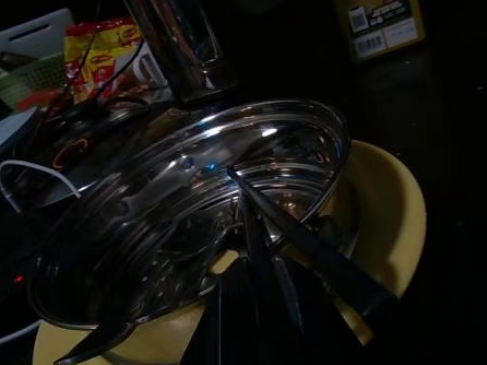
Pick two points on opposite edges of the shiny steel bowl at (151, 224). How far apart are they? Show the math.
True size ~ 15.8 cm
Edges: (36, 307), (321, 104)
Apparent size = sqrt((321 - 36)**2 + (307 - 104)**2) = 350 px
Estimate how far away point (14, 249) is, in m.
0.36
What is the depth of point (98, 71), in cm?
65.9
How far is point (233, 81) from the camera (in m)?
0.40
